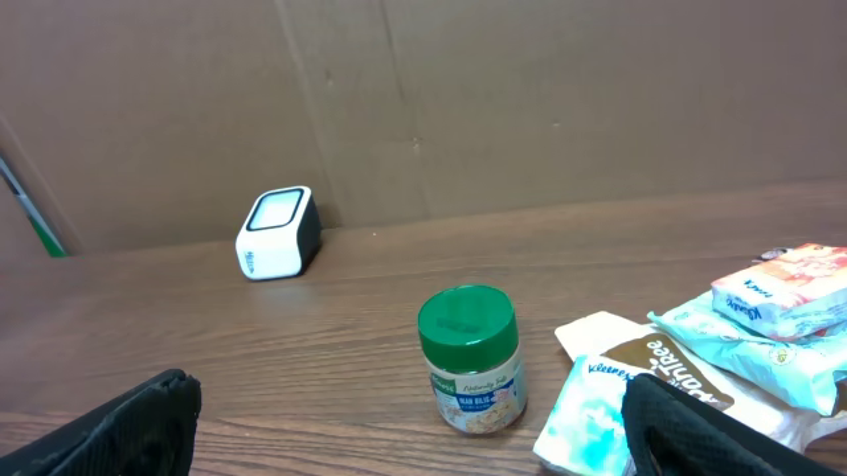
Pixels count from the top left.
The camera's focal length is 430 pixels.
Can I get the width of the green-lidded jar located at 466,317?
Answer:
~5.9 centimeters
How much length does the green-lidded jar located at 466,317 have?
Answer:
~9.8 centimeters
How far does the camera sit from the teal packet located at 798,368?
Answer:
~21.6 centimeters
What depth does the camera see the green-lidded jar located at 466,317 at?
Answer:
~28.1 centimeters
